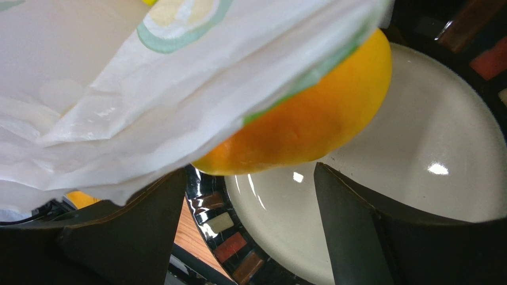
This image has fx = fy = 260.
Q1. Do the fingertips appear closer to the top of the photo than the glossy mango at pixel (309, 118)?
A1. No.

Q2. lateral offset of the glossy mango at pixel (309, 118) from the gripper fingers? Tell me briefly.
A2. 24 millimetres right, more or less.

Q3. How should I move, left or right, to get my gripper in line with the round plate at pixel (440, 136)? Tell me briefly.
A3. Right, judging by the image.

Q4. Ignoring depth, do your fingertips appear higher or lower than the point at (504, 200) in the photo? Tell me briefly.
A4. In the photo, the fingertips appear higher than the point at (504, 200).

